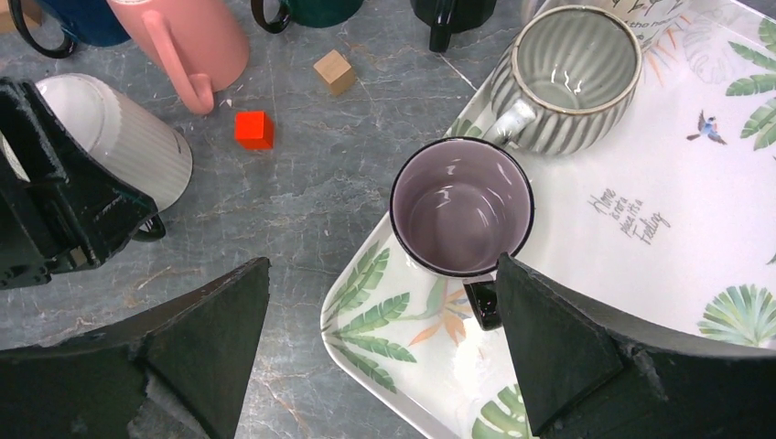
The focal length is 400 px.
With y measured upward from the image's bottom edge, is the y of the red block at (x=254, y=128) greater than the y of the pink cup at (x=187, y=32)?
no

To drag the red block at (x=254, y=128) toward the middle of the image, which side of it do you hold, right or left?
right

